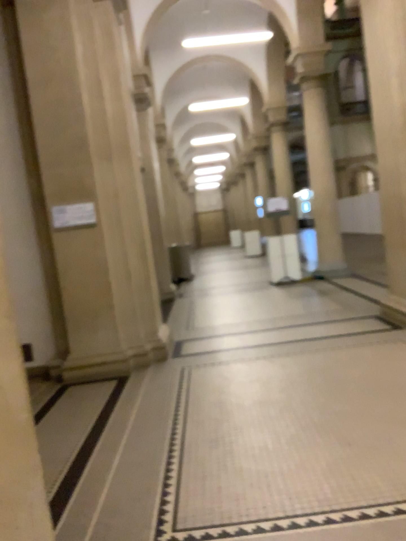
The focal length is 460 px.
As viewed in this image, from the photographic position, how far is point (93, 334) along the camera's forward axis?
4852mm

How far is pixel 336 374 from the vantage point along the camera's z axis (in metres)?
3.92

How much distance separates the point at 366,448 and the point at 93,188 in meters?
3.49

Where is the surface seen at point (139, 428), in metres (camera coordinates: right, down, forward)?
(-0.47, 1.17, 3.35)

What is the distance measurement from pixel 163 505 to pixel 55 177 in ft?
11.2

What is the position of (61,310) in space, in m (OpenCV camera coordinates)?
(-1.51, 0.44, 4.85)

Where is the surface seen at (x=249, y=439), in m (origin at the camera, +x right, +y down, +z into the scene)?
(0.29, 1.10, 2.95)

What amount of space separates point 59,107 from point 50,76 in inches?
12.6

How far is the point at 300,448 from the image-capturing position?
2.76 m

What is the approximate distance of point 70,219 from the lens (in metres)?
4.75

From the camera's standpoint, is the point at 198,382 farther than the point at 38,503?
Yes

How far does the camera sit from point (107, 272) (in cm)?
481

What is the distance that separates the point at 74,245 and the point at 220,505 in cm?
318

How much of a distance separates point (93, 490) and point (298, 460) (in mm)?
1182

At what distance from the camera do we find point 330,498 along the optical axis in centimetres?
226

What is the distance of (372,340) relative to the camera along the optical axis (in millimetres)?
4730

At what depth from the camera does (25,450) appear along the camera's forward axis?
149 cm

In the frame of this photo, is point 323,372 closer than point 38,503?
No

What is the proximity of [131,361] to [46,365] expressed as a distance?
88 cm

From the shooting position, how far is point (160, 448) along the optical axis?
3.01m
